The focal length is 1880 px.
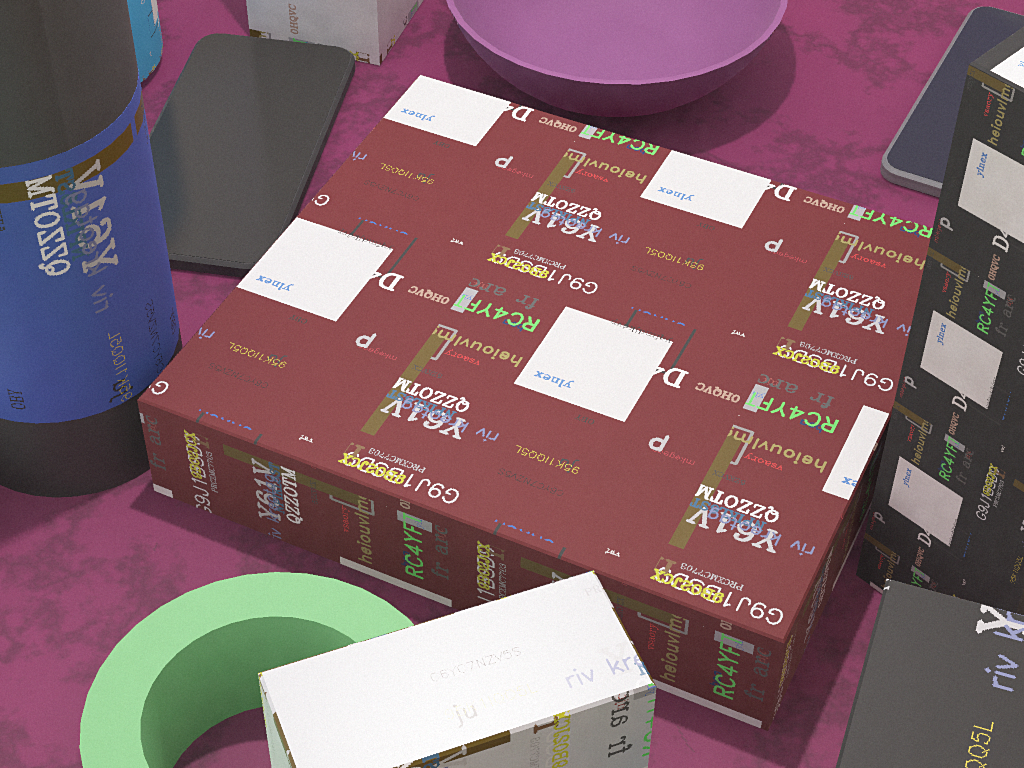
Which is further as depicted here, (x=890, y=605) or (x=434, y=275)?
(x=434, y=275)

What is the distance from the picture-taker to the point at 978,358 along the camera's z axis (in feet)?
1.868

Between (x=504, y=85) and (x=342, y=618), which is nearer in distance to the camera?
(x=342, y=618)

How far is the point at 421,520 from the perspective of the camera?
0.633 m

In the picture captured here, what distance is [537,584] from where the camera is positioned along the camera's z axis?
0.628 meters

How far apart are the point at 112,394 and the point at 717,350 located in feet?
0.714

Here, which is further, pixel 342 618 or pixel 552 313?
pixel 552 313

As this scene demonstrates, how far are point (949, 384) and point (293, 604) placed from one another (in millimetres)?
218

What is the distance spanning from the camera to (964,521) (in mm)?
613

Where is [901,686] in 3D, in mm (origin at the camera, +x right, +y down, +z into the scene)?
(88, 68, 424)

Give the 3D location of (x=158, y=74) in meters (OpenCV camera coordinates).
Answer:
(-0.165, -0.145, 0.879)

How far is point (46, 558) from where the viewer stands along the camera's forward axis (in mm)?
674

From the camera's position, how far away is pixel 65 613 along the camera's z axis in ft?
2.155

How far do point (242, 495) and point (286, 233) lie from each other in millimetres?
111

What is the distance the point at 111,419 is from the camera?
0.675 metres

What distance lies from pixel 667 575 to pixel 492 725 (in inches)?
7.55

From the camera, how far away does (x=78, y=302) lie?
24.88 inches

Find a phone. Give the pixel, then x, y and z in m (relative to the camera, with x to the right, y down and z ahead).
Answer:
(242, 145), at (-0.119, -0.105, 0.829)
